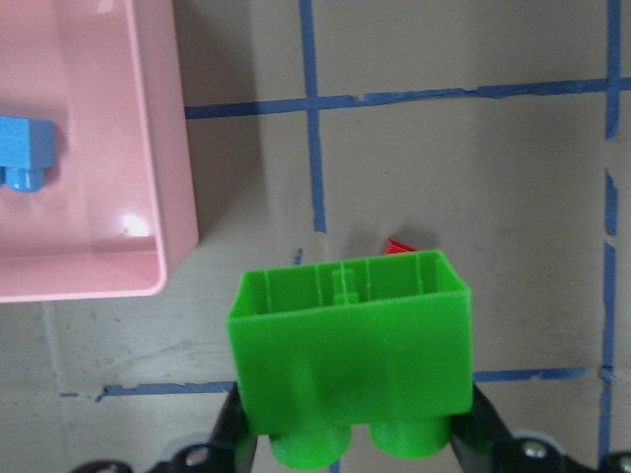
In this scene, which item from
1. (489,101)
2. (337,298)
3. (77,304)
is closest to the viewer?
(337,298)

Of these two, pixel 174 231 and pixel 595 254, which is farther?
pixel 595 254

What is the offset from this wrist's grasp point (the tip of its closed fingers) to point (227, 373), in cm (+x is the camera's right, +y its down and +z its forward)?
(-9.2, 6.5, 24.9)

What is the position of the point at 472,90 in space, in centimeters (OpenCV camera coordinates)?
(12.2, -11.5, 36.1)

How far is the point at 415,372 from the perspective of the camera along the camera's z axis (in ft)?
0.39

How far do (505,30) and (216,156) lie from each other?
24.7 centimetres

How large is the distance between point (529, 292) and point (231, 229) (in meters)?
0.26

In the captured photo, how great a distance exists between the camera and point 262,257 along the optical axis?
0.39m

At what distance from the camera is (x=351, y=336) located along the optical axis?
11.6cm

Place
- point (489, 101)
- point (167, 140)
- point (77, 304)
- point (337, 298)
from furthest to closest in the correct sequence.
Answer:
point (77, 304) > point (489, 101) > point (167, 140) > point (337, 298)

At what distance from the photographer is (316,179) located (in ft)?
1.24

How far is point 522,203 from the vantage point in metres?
0.37

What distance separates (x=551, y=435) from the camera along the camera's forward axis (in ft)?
1.33

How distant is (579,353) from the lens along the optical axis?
0.39 meters

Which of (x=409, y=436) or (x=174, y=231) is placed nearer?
(x=409, y=436)

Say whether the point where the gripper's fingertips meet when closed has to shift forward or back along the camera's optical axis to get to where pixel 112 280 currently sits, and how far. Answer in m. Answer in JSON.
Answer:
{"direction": "forward", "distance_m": 0.155}

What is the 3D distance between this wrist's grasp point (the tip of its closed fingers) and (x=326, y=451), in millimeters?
33

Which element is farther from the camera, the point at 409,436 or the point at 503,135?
the point at 503,135

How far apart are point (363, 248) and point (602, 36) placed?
9.72 inches

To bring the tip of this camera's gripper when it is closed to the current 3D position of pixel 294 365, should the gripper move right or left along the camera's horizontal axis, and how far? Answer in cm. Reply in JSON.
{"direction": "left", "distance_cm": 1.8}

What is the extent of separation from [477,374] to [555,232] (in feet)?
0.45

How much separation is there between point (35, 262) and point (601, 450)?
1.711 ft

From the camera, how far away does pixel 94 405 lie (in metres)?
0.42

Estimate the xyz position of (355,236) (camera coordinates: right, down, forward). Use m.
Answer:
(0.032, 0.000, 0.384)

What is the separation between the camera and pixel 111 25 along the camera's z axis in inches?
14.18

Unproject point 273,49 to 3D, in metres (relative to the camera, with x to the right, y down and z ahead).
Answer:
(-0.035, -0.147, 0.361)

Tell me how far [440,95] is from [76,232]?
0.32 meters
